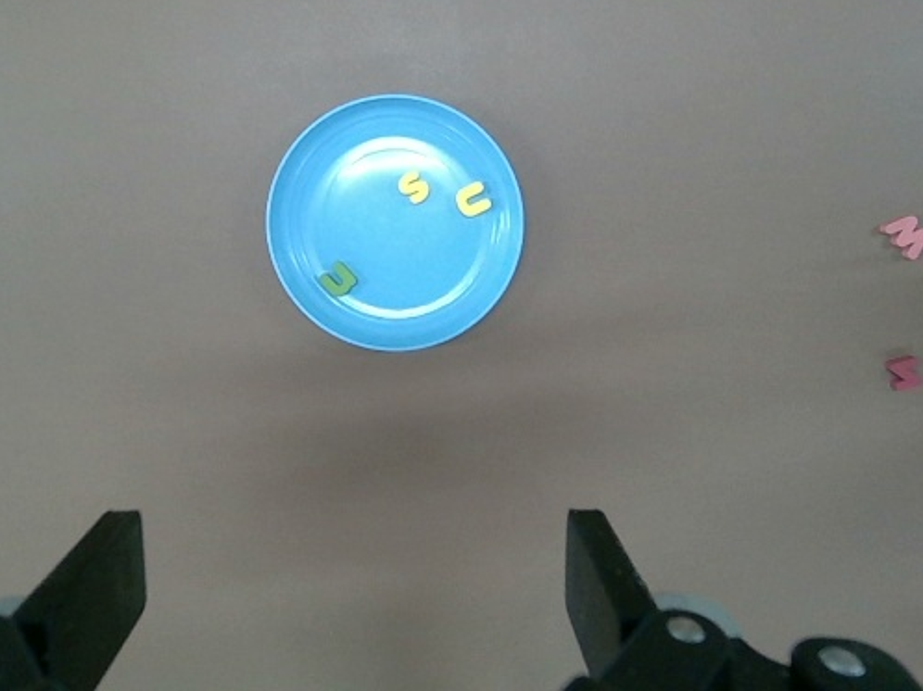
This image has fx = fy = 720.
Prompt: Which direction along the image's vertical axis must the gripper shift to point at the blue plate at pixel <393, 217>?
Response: Up.

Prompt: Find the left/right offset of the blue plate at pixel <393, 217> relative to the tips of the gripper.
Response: 0.3 centimeters right.

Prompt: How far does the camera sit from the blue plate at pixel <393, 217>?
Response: 57.2 centimeters.

